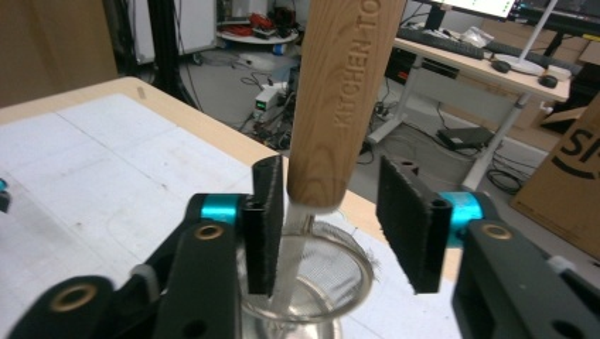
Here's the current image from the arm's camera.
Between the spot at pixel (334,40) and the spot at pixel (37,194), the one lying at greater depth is the spot at pixel (37,194).
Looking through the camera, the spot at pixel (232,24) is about 276.3 centimetres away.
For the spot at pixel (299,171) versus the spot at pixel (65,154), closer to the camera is the spot at pixel (299,171).
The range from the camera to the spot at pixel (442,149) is 192.2 centimetres.
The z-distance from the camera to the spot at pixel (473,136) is 198.4 centimetres.
